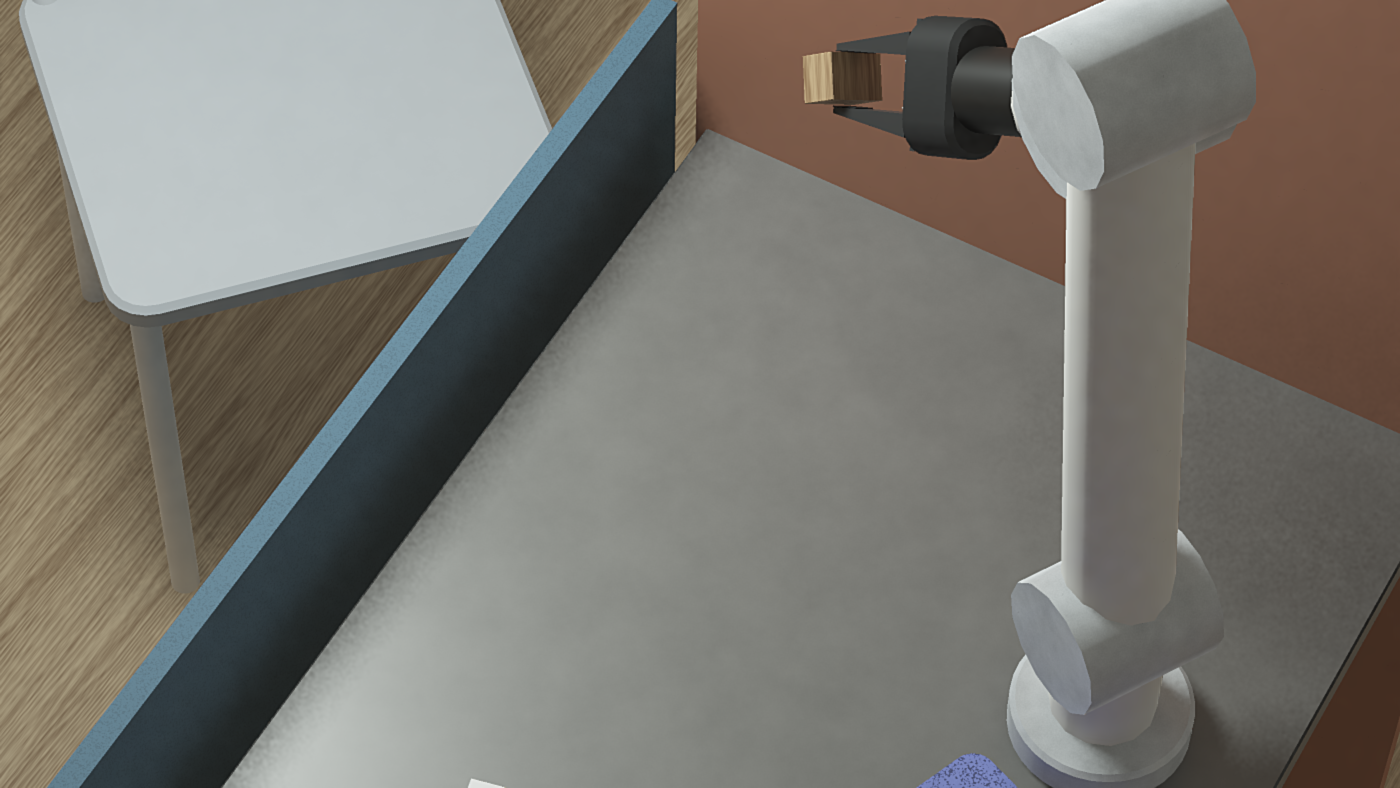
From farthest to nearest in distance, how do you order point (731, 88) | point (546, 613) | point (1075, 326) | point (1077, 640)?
point (731, 88)
point (546, 613)
point (1077, 640)
point (1075, 326)

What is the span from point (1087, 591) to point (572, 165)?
639mm

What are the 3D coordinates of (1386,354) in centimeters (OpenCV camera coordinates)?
(53.7, -3.1, 322.8)

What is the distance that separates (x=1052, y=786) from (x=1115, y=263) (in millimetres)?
552

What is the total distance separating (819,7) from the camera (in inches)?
128.94

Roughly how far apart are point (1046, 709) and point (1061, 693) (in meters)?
0.088

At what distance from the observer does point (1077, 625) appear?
2942mm

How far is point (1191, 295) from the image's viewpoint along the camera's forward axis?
3.299 m

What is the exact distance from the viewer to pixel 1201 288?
10.782 ft

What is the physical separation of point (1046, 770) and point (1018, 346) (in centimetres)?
41.3

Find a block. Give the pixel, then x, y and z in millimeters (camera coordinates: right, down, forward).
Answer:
(842, 78), at (105, -232, 3033)

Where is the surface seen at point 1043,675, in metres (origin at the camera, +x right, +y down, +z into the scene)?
(0.252, 0.206, 3.024)

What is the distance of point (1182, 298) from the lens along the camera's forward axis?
273.5 centimetres

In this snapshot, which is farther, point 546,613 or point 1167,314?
point 546,613

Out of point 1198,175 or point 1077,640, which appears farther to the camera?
point 1198,175

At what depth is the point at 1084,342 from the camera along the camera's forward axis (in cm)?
275.7

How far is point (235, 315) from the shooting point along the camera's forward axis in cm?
426.6

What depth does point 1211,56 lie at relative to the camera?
8.464 feet
